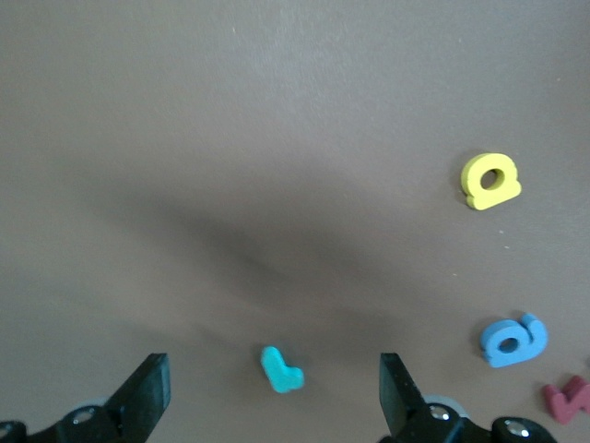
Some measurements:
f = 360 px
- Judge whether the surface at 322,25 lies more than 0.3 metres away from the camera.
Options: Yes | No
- No
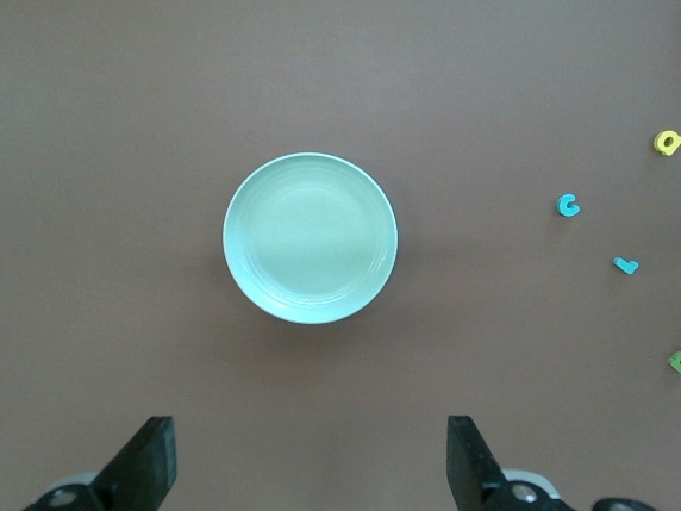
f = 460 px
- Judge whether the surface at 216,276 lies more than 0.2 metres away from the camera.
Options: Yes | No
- Yes
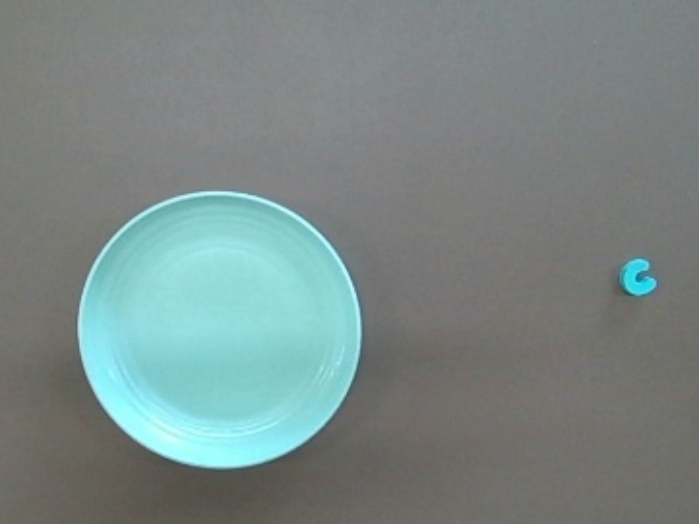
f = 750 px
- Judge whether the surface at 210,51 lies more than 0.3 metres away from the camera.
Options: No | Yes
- Yes
